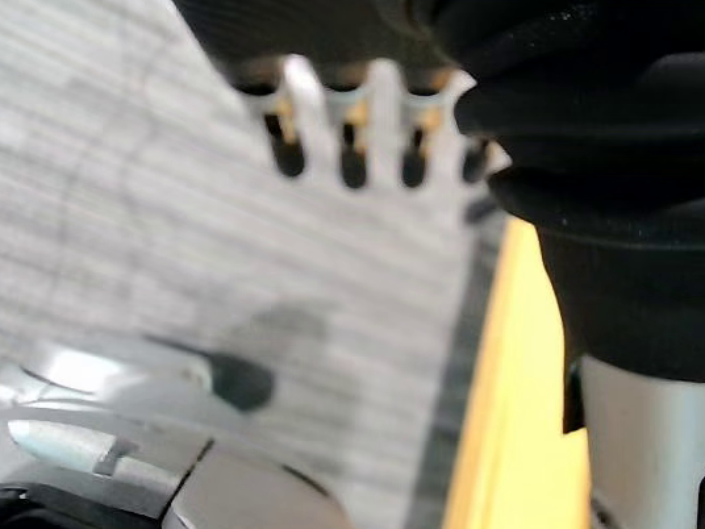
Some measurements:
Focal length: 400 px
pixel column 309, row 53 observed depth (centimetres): 9.5
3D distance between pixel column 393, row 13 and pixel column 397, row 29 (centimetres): 0.8
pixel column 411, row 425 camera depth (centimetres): 62.9
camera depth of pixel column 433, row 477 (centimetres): 62.6
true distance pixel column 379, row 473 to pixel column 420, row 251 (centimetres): 35.9
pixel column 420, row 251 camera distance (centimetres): 70.0
